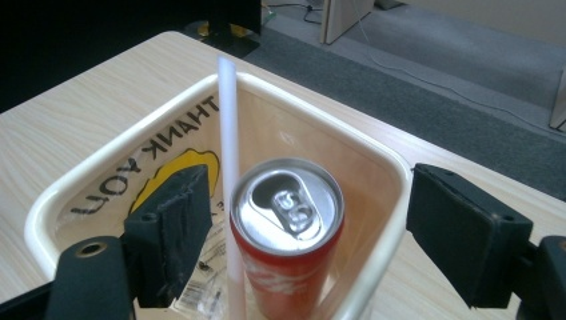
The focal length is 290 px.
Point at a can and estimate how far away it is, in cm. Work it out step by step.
Pixel: (287, 199)
Endpoints: (235, 238), (338, 238)
Apparent span = 338 - 235 = 103 px
True span ≈ 4.7 cm
Depth = focal length * true span / apparent span = 290 * 4.7 / 103 = 13.2 cm
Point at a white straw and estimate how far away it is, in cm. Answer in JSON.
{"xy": [227, 68], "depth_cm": 19.7}
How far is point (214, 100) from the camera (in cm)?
21.1
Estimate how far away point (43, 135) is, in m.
0.372
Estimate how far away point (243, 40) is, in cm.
163.4
